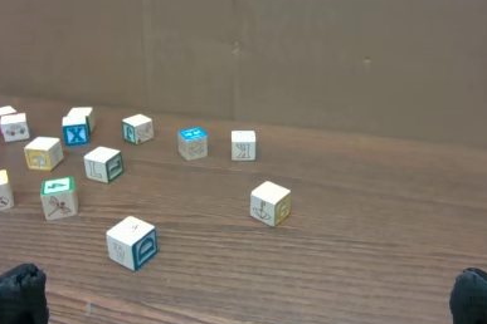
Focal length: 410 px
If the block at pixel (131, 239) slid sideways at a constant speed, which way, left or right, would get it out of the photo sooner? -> Left.
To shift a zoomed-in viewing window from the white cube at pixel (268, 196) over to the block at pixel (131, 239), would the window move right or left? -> Left.
